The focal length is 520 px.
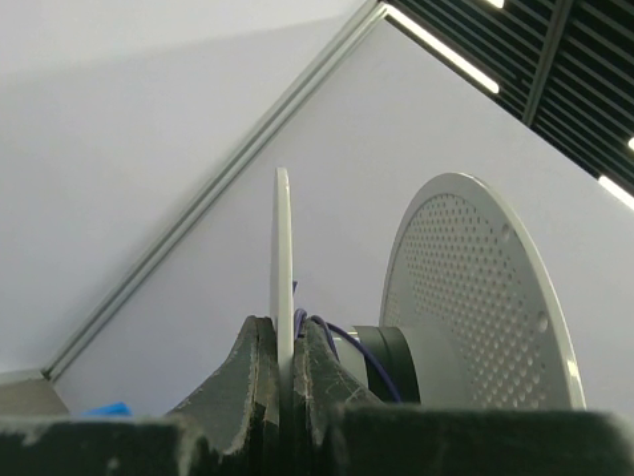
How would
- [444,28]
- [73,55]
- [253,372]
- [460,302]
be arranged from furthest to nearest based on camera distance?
[444,28] > [73,55] > [460,302] > [253,372]

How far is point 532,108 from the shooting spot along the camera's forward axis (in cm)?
373.2

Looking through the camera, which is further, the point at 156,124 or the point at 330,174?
the point at 330,174

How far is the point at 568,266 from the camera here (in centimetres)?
82.6

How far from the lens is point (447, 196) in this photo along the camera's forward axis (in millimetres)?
193

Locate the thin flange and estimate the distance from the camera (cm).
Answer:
(282, 250), 12.9 cm

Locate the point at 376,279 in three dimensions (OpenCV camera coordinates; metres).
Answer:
(0.101, 0.072, 0.893)

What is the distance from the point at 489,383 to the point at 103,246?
83.3 centimetres

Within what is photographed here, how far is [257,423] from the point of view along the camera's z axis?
7.6 cm

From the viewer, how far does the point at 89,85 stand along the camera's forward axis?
0.636 m

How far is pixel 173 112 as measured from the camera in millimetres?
781

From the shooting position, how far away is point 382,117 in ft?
3.069

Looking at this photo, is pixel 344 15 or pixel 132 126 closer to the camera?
pixel 132 126

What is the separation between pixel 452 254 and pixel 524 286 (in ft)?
0.150

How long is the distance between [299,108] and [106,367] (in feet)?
2.030

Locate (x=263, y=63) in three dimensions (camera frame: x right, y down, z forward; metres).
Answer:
(-0.088, -0.285, 0.865)

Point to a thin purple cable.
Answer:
(371,357)

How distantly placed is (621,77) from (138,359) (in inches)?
111.57

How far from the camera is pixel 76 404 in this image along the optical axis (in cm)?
97.7
